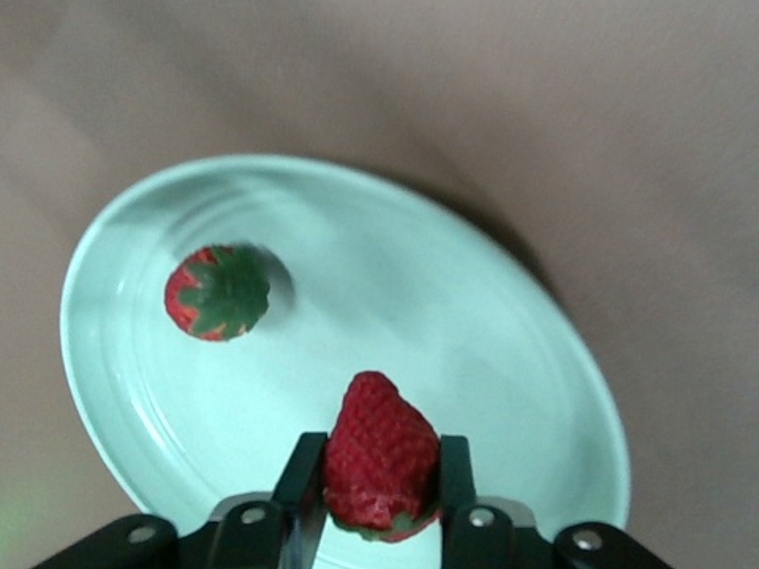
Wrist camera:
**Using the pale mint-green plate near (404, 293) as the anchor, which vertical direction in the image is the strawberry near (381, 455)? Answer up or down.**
Down

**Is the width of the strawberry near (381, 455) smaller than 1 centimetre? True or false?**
False

